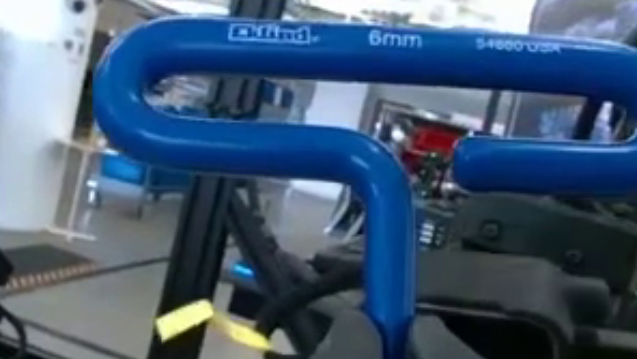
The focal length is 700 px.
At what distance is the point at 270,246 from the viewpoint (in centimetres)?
56.4

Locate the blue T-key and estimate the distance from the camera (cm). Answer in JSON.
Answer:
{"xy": [388, 226], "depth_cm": 10.1}

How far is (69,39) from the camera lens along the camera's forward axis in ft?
13.325

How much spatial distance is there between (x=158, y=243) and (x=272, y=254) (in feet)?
14.507

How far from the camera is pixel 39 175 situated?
13.448 ft

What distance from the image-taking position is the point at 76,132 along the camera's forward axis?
4147mm

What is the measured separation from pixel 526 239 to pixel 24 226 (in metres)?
4.275

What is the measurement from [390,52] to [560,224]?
0.140 meters

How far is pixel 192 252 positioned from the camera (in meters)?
0.579

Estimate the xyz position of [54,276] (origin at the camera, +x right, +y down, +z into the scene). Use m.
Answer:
(-1.375, 0.509, 3.624)

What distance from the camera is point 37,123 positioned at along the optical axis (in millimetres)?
4028

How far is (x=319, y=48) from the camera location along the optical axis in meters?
0.103

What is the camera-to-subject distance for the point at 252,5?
0.566m

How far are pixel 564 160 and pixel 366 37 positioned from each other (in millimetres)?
35

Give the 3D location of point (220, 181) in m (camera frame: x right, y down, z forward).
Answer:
(-0.080, 0.002, 0.573)
